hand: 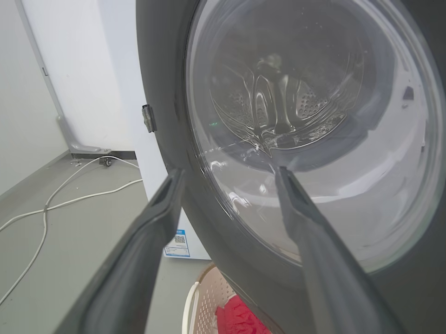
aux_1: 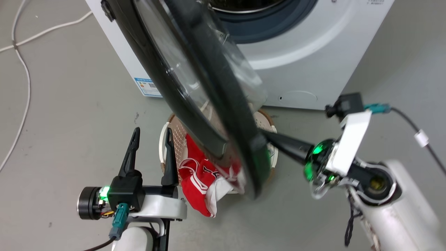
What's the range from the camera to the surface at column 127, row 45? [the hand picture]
about 14.1 inches
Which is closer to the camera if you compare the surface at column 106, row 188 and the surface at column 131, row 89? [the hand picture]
the surface at column 131, row 89
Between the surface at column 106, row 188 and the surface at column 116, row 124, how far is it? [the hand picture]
about 12.6 inches
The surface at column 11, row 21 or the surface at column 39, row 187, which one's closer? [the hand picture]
the surface at column 11, row 21
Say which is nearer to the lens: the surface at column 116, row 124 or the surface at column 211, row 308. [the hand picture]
the surface at column 211, row 308
